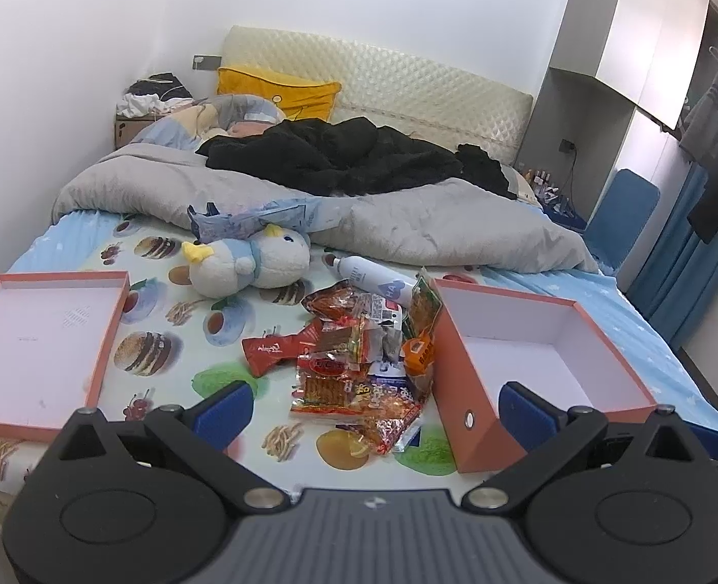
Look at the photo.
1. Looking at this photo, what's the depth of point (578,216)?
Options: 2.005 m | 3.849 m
2.005 m
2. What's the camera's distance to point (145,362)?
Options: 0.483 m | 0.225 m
0.483 m
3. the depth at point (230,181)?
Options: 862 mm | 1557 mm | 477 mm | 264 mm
862 mm
